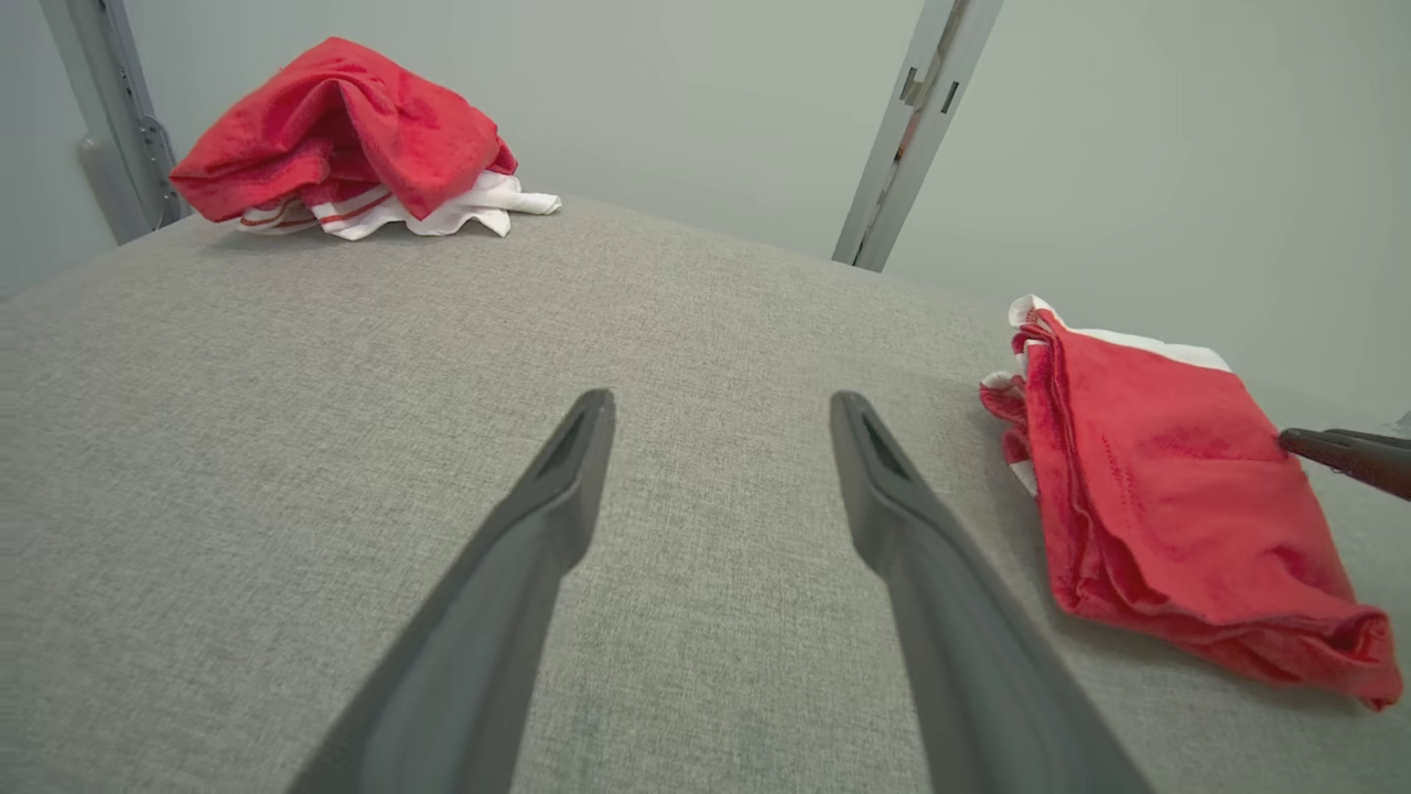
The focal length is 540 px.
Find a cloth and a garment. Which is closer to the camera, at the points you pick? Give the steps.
Cloth: at (1187, 538), depth ≈ 18.7 cm
Garment: at (349, 218), depth ≈ 31.1 cm
Compare the depths: 18.7 < 31.1
Answer: cloth
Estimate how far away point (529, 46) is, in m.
0.63
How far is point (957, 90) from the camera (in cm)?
61.8
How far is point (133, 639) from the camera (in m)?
0.14
